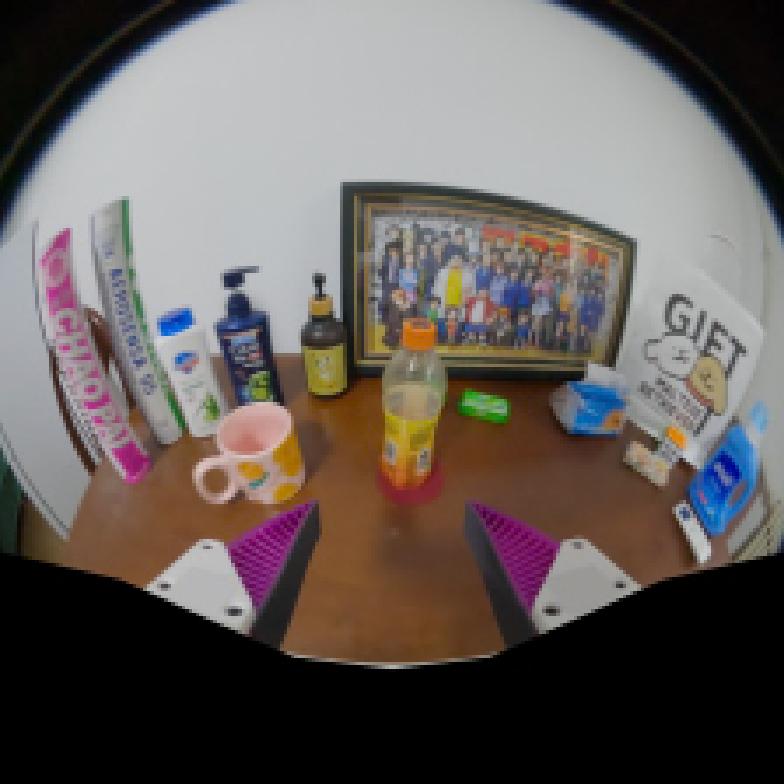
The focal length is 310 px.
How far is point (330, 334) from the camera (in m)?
0.45
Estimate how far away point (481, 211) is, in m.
0.45
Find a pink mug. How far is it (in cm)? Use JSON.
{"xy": [257, 456], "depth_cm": 29.1}
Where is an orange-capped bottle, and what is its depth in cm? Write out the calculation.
Location: (414, 411)
Edges: (382, 403), (441, 405)
Size in the image = √((441 - 382)² + (405 - 403)²) = 59 px
Actual size ≈ 5.7 cm
Depth = focal length · actual size / size in the image = 310 · 5.7 / 59 = 29.9 cm
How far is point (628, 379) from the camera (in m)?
0.49
